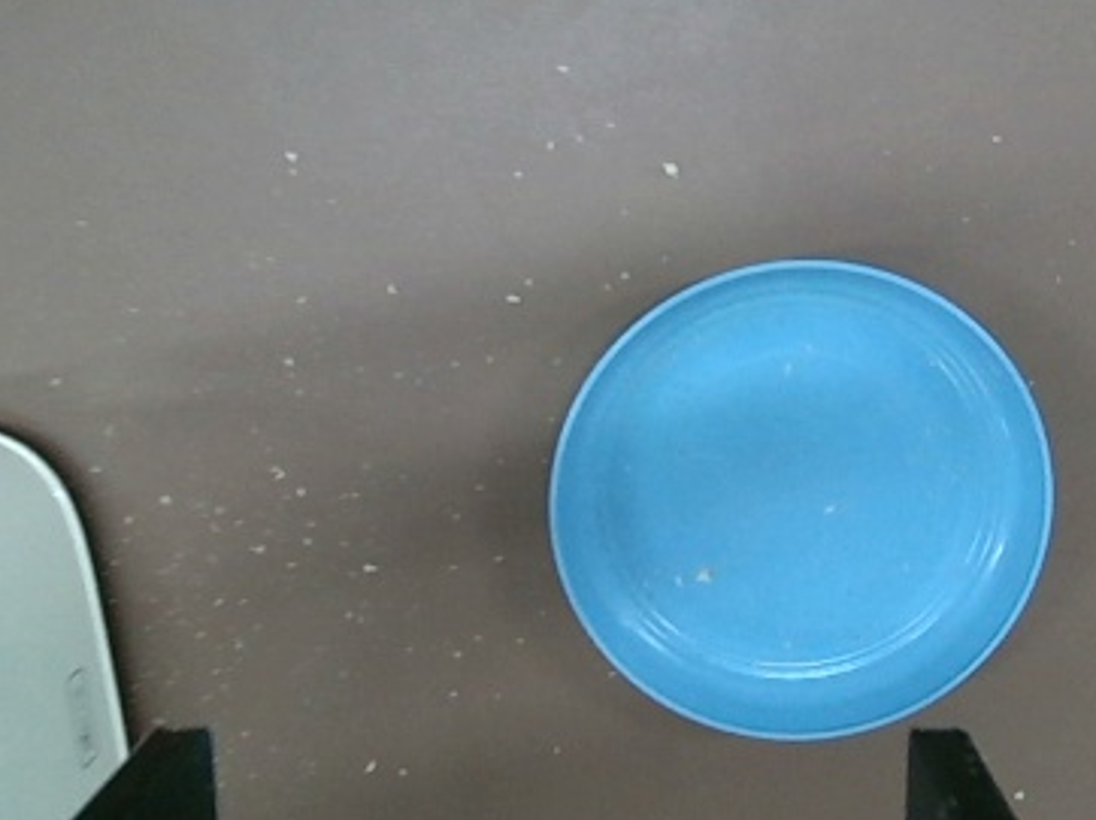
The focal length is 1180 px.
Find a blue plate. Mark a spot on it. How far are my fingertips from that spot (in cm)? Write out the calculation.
Where the fingertips would meet: at (566, 752), depth ≈ 16.4 cm
Blue plate: at (800, 485), depth ≈ 48.1 cm
Forward = object depth - fingertip depth = 48.1 - 16.4 = 31.7 cm
Right of the fingertips ≈ 7.6 cm
Down from the fingertips ≈ 1.0 cm
Straight-line distance = √(forward² + right² + down²) = √(31.7² + 7.6² + 1.0²) = 32.6 cm
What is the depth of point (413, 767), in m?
0.503
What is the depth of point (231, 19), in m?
0.452
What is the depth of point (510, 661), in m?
0.497
